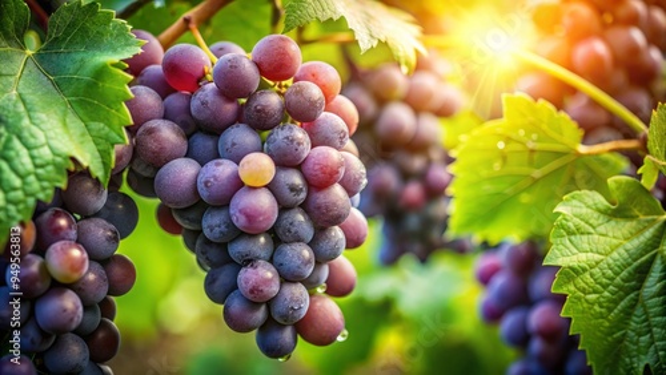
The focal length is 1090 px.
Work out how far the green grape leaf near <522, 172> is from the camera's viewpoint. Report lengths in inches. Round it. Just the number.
21
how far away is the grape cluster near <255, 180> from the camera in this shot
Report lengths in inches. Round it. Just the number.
16
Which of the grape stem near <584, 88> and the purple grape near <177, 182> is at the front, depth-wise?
purple grape
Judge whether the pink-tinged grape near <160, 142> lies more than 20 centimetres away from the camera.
yes
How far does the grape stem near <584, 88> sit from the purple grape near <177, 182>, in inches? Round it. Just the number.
9
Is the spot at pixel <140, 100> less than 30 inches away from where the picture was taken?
yes
